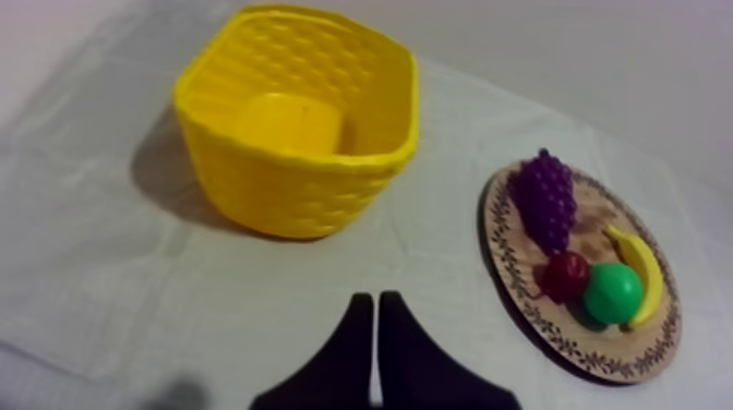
Operator: Give me the difference in range between pixel (556, 58) and pixel (85, 296), the first being farther. I need it in cm.
Robot: 33.7
Operator: What's the depth to pixel (118, 177)? I need it in cm.
Robot: 36.1
Operator: What's the distance between pixel (85, 241) and pixel (556, 58)? I need it in cm.
Robot: 69.7
